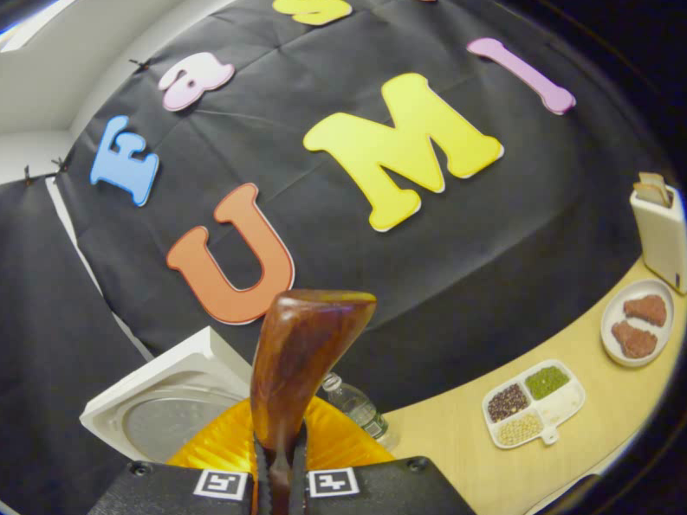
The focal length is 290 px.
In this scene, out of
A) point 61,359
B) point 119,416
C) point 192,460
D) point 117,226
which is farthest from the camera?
point 117,226

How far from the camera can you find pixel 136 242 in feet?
2.12

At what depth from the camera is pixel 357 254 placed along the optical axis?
575 millimetres

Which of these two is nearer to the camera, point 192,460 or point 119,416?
point 192,460

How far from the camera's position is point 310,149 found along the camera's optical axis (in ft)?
1.87

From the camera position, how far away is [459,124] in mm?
506

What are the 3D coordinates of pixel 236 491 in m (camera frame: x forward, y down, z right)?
(0.045, 0.072, -0.023)

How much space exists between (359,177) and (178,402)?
0.54 m

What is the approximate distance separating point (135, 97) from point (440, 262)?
109.2 cm

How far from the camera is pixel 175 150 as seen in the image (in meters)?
0.61

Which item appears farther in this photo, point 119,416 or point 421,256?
point 421,256

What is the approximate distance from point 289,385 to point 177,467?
0.163ft

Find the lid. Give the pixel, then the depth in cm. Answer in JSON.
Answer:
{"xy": [169, 404], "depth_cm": 17.9}

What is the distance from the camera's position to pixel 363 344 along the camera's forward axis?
22.96 inches

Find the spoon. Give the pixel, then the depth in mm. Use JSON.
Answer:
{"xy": [299, 357], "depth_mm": 75}

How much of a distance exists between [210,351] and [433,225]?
0.49 metres

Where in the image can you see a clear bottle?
(359, 408)

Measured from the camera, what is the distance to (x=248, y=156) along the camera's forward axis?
58.8 centimetres

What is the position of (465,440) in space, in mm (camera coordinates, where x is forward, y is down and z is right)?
(335, 325, 235)

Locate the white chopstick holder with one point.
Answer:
[661, 227]

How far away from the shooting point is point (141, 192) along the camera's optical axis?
634 millimetres
